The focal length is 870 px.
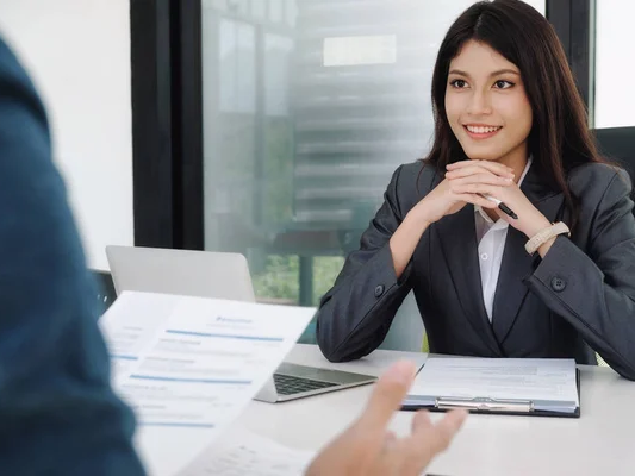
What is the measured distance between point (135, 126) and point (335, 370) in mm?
1889

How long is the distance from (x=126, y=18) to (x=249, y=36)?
1.53ft

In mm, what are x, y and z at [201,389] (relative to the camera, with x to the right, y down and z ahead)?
(-101, 133, 765)

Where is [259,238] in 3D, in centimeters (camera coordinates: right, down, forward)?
(-22, 0, 328)

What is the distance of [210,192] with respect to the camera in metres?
3.35

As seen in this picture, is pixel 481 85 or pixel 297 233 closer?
pixel 481 85

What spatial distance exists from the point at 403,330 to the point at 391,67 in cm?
91

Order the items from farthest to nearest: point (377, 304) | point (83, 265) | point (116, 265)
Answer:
1. point (377, 304)
2. point (116, 265)
3. point (83, 265)

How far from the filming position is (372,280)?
1763mm

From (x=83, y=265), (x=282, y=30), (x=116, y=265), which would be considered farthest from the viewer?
(x=282, y=30)

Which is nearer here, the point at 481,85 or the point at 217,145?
the point at 481,85

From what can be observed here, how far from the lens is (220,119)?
3316 millimetres

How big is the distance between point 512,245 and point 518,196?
129mm

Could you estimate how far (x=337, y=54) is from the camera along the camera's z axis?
3091mm

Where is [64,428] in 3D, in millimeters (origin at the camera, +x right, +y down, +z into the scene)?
(-94, 71, 324)

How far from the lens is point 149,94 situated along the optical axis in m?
3.23

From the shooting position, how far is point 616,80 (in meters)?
2.70

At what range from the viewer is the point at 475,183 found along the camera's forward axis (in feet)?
5.81

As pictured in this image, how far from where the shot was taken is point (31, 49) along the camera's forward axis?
344 cm

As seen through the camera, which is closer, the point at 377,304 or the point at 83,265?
the point at 83,265

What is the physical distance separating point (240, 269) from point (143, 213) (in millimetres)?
1965

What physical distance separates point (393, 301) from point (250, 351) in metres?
1.03

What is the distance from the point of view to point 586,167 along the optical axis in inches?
74.7
